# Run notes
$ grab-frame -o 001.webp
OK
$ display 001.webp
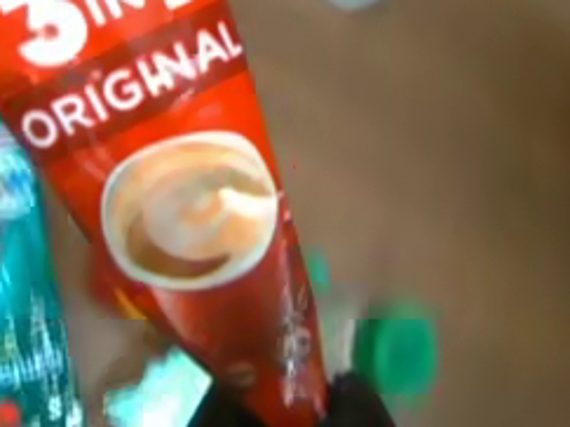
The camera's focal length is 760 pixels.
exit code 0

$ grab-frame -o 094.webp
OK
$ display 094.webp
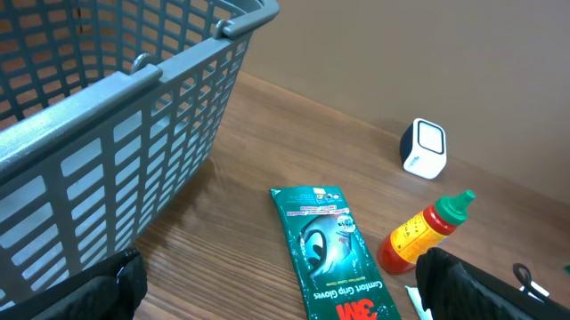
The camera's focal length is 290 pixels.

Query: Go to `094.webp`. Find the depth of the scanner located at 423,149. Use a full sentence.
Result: The scanner located at 423,149 appears at a camera distance of 26.0 inches.
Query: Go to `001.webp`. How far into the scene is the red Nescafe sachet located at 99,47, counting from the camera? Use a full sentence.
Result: The depth at the red Nescafe sachet located at 99,47 is 2.8 inches.
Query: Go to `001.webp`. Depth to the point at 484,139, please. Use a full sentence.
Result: Relative to the camera, the point at 484,139 sits at a depth of 29.7 inches.
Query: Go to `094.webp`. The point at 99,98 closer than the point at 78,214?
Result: Yes
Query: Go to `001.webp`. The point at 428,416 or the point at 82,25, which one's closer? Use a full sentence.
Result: Weighing the point at 82,25 against the point at 428,416 for camera distance, the nearer is the point at 82,25.
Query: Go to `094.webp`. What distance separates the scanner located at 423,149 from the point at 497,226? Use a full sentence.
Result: Taking depth into account, the scanner located at 423,149 and the point at 497,226 are 9.5 inches apart.
